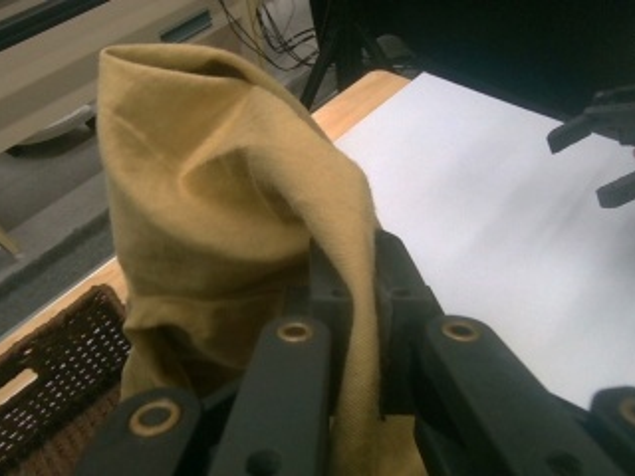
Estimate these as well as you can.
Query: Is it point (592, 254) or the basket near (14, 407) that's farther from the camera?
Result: Point (592, 254).
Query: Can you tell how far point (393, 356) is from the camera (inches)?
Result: Around 3.3 inches.
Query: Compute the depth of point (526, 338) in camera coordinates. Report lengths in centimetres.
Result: Around 43.5 centimetres.
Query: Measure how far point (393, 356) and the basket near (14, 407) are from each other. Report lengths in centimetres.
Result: Around 43.3 centimetres.
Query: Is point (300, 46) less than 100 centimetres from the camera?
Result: No.
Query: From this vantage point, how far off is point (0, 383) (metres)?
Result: Around 0.351 metres.
